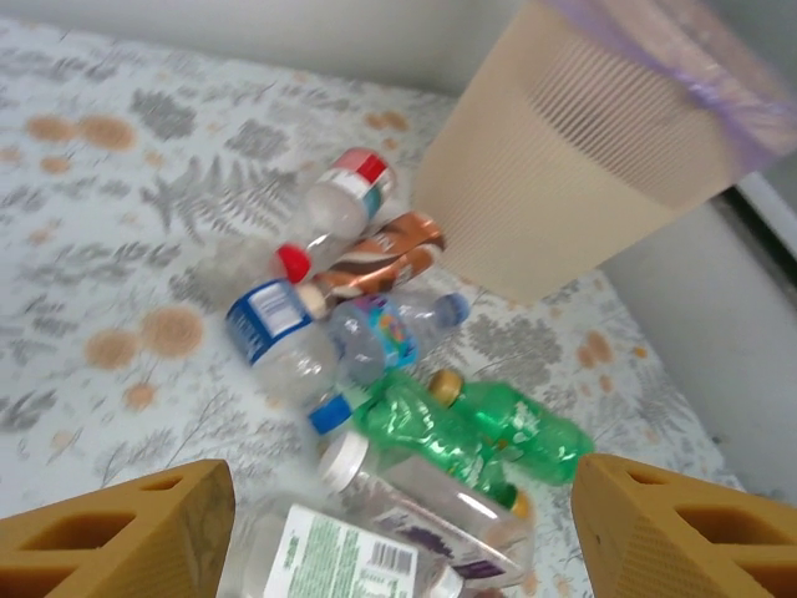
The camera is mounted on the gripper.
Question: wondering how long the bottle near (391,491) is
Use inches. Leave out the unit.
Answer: 6.4

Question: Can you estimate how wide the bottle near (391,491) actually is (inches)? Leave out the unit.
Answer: 1.9

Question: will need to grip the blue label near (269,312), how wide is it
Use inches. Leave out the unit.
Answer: 2.2

